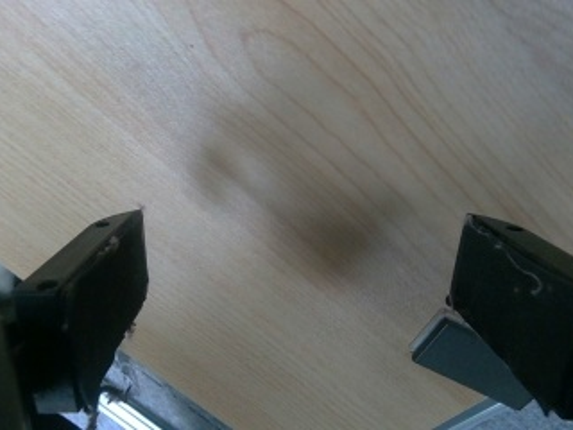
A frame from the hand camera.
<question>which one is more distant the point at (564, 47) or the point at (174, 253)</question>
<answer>The point at (174, 253)</answer>
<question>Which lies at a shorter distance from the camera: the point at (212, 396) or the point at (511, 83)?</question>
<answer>The point at (511, 83)</answer>
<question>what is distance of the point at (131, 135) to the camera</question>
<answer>12 cm</answer>
